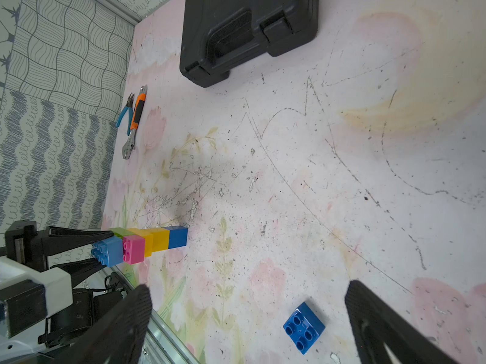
To centre the light blue brick seen at [111, 251] in the photo, should the camera be panned left or right?
A. left
B. right
A
To move the light blue brick seen at [111, 251] farther from the frame's centre, would a right or left pan of the camera help?
A. right
B. left
A
